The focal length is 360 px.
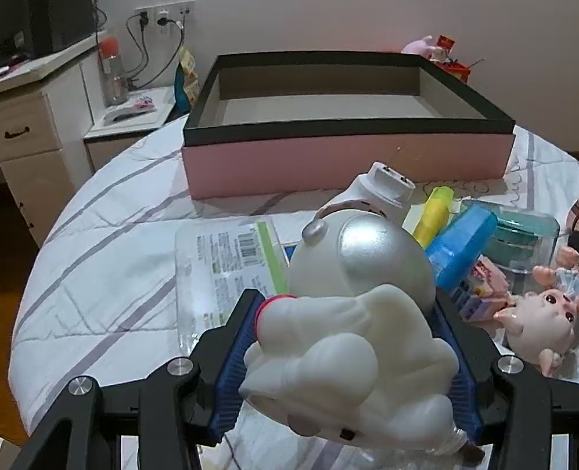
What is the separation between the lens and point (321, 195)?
27.5 cm

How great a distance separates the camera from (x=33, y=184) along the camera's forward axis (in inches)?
37.37

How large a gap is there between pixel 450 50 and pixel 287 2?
0.72 meters

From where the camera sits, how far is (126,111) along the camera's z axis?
106.6cm

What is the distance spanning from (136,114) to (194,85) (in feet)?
0.79

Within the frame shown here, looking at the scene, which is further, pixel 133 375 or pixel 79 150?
pixel 79 150

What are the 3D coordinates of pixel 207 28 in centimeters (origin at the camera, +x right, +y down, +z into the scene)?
(-33.9, -76.9, 117.3)

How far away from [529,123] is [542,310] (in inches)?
74.75

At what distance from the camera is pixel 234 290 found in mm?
168

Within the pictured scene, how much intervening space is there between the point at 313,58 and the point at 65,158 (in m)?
0.88

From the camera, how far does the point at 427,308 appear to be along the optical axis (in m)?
0.10

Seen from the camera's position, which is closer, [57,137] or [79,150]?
[57,137]

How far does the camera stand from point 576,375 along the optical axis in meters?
0.14

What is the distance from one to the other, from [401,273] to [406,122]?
0.623 feet

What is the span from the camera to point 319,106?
1.325 feet

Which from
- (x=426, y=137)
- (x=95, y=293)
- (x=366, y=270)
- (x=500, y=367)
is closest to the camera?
(x=500, y=367)

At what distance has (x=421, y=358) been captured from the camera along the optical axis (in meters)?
0.07

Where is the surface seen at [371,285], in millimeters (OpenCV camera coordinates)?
(22, 14, 94)

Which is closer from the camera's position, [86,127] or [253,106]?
[253,106]

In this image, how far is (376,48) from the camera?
1.27m

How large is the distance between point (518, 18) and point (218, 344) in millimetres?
1801

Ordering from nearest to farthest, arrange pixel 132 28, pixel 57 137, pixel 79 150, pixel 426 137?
pixel 426 137, pixel 57 137, pixel 79 150, pixel 132 28

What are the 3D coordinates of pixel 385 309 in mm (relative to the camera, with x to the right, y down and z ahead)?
(22, 17, 79)
